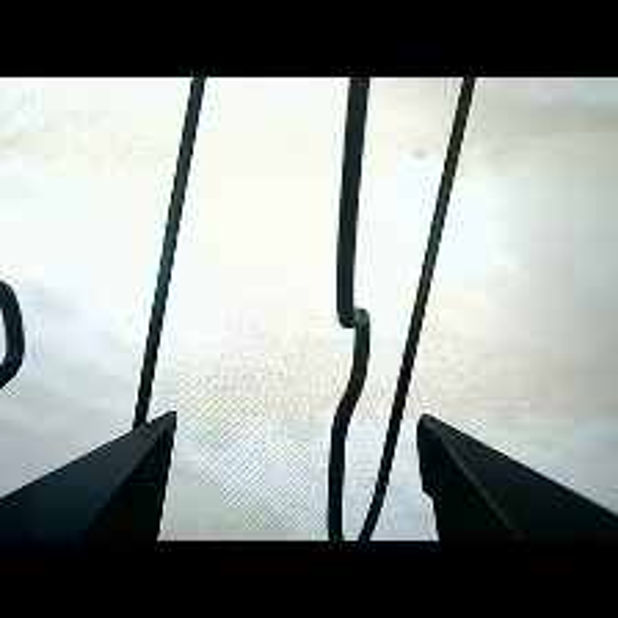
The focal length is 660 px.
The depth of point (x=420, y=197) is 24.2 centimetres.
The real-world distance between point (x=459, y=230) and point (x=577, y=263) is approximately 4.7 centimetres.
From the lens, point (x=561, y=224) is about 24.6 centimetres away.
In camera coordinates, point (x=577, y=263) has a depth of 24.8 centimetres.
Measured in 3D, the distance from point (x=561, y=343) to point (x=288, y=362) is 10.5 centimetres.
Relative to the camera, point (x=288, y=362) sits at a depth of 25.1 centimetres.
The direct distance between point (x=420, y=197) and point (x=249, y=434) works out to 11.0 centimetres.
